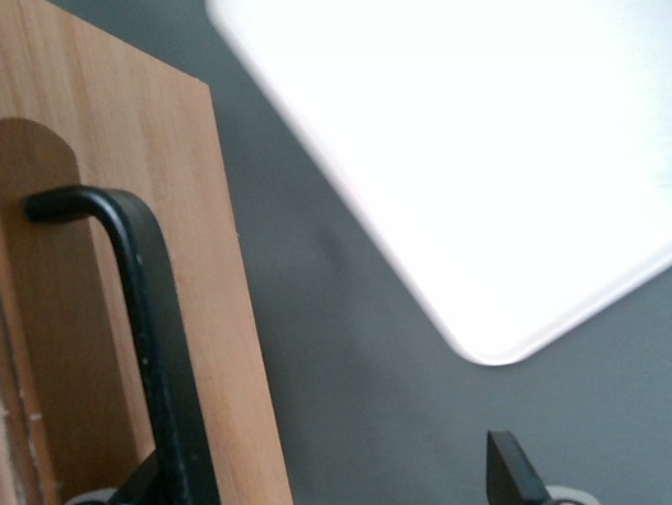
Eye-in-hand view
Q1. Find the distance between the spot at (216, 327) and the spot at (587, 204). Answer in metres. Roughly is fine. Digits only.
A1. 0.27

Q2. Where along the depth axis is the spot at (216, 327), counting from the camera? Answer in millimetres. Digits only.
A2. 210

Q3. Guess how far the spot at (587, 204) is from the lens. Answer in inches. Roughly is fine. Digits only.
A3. 13

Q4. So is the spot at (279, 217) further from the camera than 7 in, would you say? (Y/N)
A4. Y

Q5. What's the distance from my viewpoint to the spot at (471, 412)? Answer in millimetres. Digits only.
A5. 372

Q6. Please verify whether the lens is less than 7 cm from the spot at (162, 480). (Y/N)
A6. N

